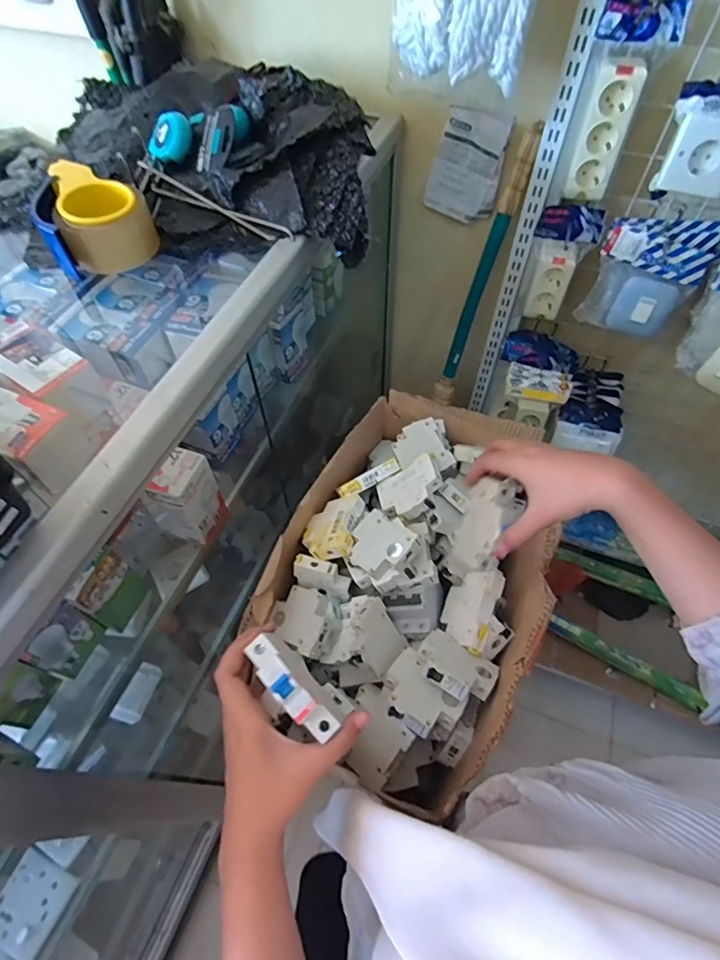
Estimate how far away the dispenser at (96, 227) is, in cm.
55.5
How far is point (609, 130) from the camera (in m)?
0.63
